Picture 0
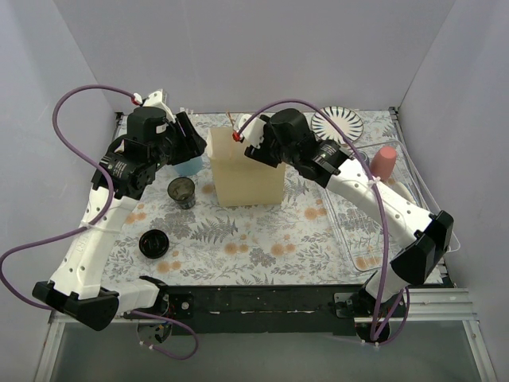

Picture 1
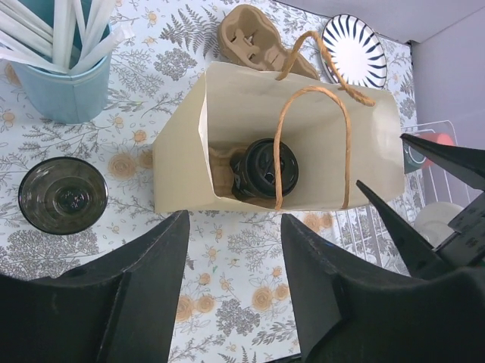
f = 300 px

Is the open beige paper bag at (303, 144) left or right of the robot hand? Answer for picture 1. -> Going by the photo, right.
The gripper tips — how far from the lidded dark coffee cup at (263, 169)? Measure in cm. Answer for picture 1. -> roughly 27.3 centimeters
